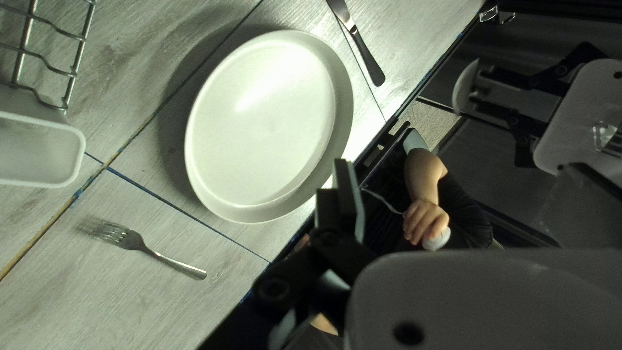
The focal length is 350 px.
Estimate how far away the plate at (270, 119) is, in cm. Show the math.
Real size: about 25.1 cm
Opposite edges: (218, 215), (319, 38)
Size in the image = sqrt((319 - 218)^2 + (215 - 38)^2) = 204 px
Depth = focal length * real size / size in the image = 350 * 25.1 / 204 = 43.1 cm
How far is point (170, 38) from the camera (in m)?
0.336
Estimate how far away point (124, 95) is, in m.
0.331
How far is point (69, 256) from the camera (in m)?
0.362
